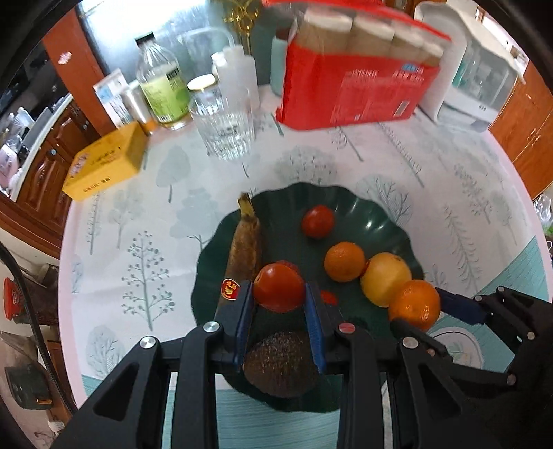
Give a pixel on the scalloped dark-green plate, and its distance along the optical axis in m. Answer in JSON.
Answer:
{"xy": [376, 221], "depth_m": 0.221}

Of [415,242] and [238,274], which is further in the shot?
[415,242]

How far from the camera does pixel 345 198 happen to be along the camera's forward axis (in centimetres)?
23.0

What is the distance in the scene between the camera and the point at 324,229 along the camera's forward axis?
214 mm

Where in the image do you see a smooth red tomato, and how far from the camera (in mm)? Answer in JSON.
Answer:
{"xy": [278, 287], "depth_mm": 110}

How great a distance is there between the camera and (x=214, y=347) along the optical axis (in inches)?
2.75

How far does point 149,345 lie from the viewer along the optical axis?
6.2cm

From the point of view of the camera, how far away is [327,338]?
0.072 m

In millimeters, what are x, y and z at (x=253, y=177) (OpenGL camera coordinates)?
(-29, 75, -273)

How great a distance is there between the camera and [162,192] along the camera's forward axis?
10.70 inches

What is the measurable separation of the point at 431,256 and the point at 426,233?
0.032 m

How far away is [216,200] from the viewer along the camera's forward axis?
0.261 meters

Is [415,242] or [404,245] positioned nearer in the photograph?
[404,245]

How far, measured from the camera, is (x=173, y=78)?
0.788ft

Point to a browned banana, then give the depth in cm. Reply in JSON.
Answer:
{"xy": [246, 248], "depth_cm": 19.0}

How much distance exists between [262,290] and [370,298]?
0.124 m

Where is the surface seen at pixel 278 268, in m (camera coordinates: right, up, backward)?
(0.002, -0.019, -0.115)

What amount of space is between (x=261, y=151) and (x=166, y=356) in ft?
0.925

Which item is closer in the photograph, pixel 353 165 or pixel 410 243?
pixel 410 243

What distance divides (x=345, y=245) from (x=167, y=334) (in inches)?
8.38
